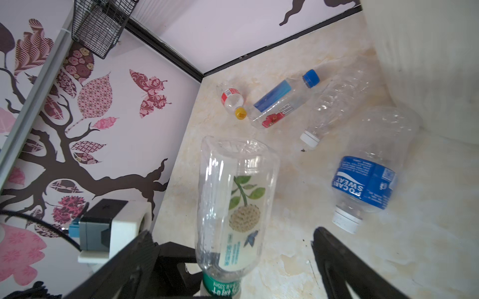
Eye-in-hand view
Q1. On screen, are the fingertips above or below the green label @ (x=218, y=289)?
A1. above

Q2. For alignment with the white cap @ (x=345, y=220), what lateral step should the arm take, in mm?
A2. right by 149 millimeters

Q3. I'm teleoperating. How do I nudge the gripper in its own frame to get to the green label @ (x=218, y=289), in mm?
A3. left by 14 millimeters / down by 88 millimeters / forward by 17 millimeters

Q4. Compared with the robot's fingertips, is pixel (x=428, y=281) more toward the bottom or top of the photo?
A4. bottom

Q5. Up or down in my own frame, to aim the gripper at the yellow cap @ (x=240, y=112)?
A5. down

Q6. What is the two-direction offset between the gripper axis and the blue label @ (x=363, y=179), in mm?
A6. right by 162 millimeters / down by 43 millimeters

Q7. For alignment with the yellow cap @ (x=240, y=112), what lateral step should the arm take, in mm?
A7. right by 15 millimeters

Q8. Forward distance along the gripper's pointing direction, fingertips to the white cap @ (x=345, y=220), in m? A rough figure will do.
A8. about 0.10 meters

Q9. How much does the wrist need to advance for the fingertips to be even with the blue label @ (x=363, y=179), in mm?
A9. about 109 millimeters

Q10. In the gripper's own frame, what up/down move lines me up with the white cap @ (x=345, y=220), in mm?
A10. down by 99 millimeters

